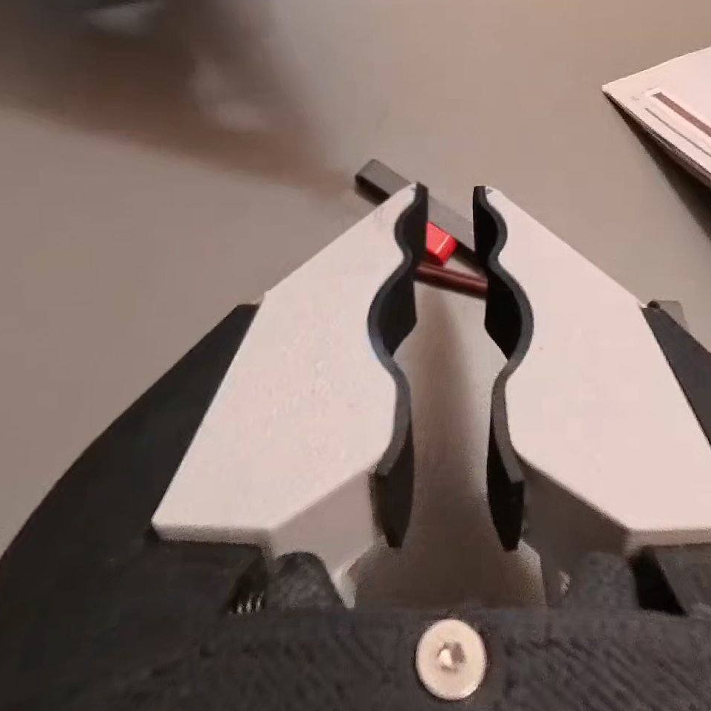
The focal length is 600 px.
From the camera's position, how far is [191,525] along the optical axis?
0.072 metres

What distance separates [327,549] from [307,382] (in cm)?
2.1

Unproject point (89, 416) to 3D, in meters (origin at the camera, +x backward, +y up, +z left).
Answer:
(-0.167, -0.012, 0.064)

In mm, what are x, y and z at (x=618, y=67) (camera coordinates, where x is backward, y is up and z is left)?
(-204, 113, -103)

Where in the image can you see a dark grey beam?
(382, 179)

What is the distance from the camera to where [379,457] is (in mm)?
75

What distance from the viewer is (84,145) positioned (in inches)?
7.49

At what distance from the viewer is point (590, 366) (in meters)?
0.081

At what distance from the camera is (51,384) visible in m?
0.169

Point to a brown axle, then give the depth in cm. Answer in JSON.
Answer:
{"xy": [451, 278], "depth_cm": 17.4}

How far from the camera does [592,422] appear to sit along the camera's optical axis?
0.243 ft

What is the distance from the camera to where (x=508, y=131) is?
0.638ft

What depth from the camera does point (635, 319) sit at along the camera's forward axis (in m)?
0.086
